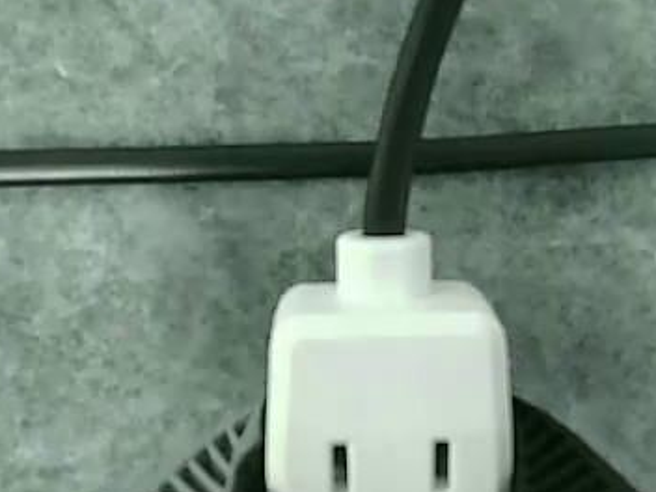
<question>Depth estimate for the spot at (504, 308), please. (Unit: millimetres)</question>
<answer>131</answer>
<question>Which one is farther, camera-wise: the spot at (341, 438) or the spot at (189, 237)?</question>
<answer>spot at (189, 237)</answer>
<question>Is it the spot at (246, 209) or the spot at (492, 468) that's closer to the camera?</question>
<answer>spot at (492, 468)</answer>
<question>How far back from the lens is the spot at (552, 8) (millimetres)?</question>
<answer>128</answer>
<question>What depth would a depth sensor at the camera report for the spot at (440, 194) (millimetres)?</question>
<answer>129</answer>
<question>Find the real distance, not the image one, between the spot at (189, 237) and the spot at (552, 8). (Unit: millimetres)</question>
<answer>65</answer>
<question>Could you work out the distance between the spot at (492, 468) and the spot at (341, 438) (millimetres)?</question>
<answer>19</answer>
